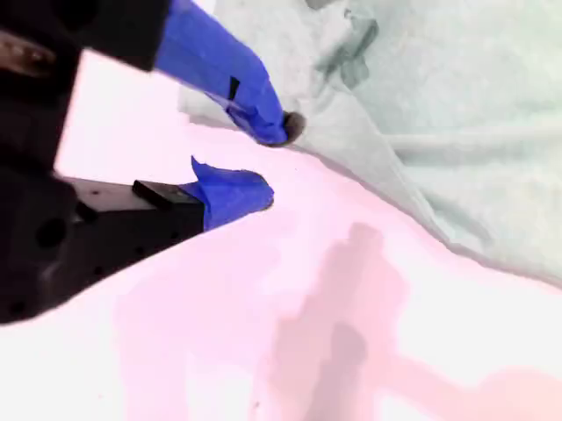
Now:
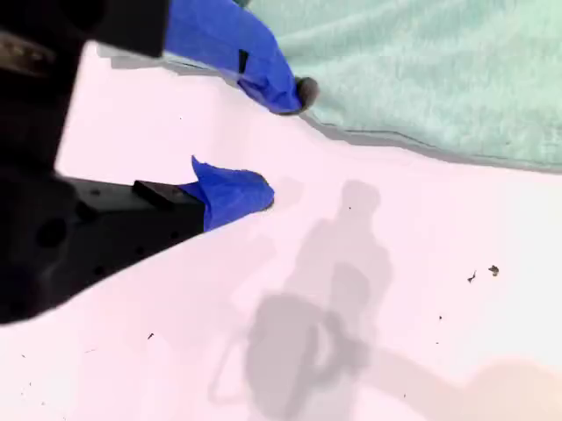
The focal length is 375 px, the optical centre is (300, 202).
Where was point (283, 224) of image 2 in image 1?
[448, 278]
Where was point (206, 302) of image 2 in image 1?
[349, 362]
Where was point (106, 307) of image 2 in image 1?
[222, 346]
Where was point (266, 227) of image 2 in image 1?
[423, 279]
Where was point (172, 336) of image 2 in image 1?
[307, 395]
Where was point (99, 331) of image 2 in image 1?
[217, 371]
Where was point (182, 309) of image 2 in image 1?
[317, 365]
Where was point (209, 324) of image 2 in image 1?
[356, 390]
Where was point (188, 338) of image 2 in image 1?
[329, 401]
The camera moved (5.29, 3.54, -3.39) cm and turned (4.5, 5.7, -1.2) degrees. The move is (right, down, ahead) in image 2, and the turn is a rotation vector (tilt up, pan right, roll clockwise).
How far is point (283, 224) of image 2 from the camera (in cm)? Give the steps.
In image 1: (448, 278)
Lens distortion: too large to triangulate
Depth ≈ 19.2 cm
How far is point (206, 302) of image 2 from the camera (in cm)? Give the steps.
In image 1: (349, 362)
Lens distortion: too large to triangulate
Depth ≈ 20.1 cm
